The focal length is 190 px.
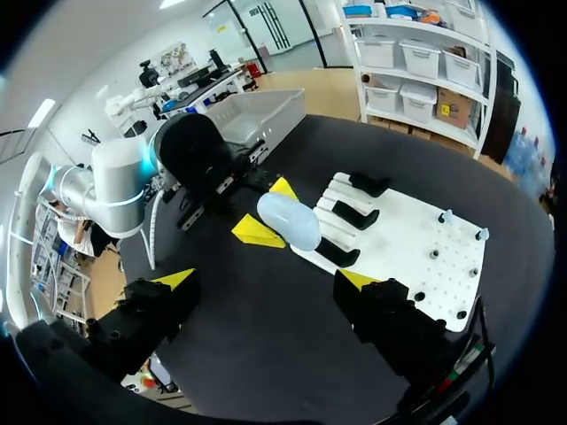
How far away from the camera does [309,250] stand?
5.39 inches

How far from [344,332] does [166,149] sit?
0.917 feet

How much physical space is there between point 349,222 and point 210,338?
0.275m

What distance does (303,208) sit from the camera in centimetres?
12.7

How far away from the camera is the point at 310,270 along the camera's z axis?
0.798 feet

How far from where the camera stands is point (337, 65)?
261.8 centimetres

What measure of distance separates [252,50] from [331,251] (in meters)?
4.696

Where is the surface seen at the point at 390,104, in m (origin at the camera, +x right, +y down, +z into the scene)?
(0.982, -0.850, 1.165)

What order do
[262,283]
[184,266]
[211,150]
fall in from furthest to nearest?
[184,266]
[262,283]
[211,150]

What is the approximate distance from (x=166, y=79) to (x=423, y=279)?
15.284 ft

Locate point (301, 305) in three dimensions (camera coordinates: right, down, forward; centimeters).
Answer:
(3.8, 13.0, 22.0)

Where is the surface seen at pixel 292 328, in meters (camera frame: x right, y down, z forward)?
(0.026, 0.159, 0.204)

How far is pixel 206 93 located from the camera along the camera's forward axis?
137.1cm

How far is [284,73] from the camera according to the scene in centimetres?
318.6

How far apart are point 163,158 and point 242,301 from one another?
21.9 centimetres

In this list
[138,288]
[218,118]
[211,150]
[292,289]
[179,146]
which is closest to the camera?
[138,288]

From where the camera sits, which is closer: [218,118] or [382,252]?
[382,252]

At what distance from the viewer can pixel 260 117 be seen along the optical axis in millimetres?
567

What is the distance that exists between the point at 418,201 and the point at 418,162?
0.321ft

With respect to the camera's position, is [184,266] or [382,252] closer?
[382,252]

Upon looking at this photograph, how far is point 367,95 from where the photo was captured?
1.305 meters

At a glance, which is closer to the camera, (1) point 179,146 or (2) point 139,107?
(1) point 179,146

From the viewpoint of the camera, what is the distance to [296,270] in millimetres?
251
